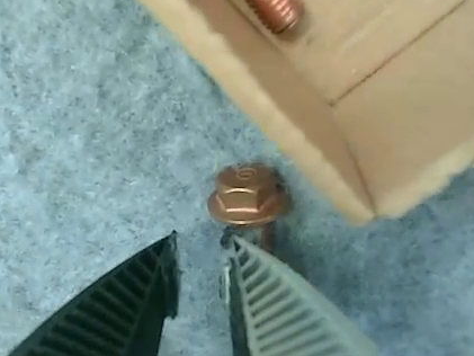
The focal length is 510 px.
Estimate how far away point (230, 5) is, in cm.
10.9
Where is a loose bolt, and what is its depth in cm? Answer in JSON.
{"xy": [249, 198], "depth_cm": 12.5}
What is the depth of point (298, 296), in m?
0.097
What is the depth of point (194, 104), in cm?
13.1
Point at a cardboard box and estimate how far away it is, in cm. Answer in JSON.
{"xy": [288, 104], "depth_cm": 8.5}
